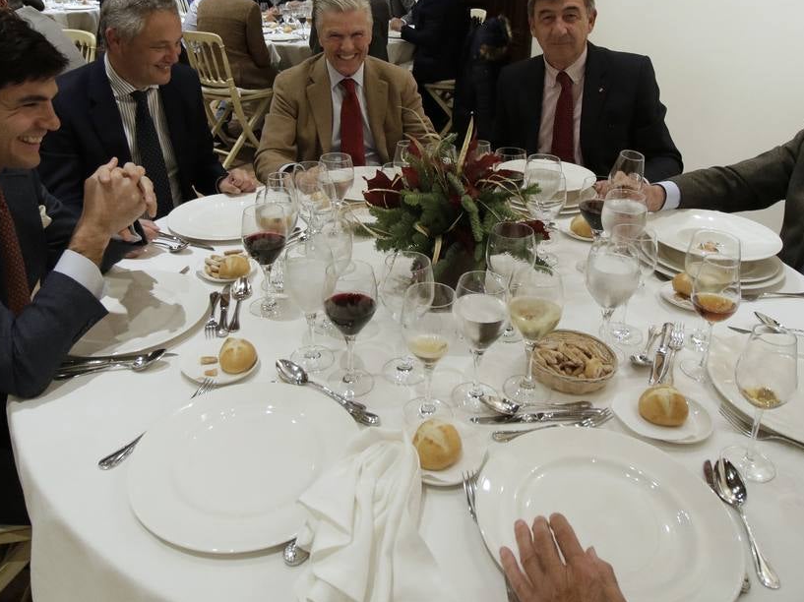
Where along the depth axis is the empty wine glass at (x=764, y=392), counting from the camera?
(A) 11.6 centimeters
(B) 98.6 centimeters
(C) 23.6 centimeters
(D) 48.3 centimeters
(B)

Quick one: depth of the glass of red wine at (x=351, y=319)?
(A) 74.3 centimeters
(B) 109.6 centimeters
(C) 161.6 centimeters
(B)

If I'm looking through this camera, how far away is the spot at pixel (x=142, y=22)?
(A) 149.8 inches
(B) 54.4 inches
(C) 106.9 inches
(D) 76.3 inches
(D)

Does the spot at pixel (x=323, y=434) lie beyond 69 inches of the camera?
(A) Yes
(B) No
(B)

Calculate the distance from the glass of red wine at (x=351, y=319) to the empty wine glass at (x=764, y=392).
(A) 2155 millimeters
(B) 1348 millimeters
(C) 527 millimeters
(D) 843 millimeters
(C)

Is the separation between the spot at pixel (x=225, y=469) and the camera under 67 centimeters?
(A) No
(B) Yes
(A)

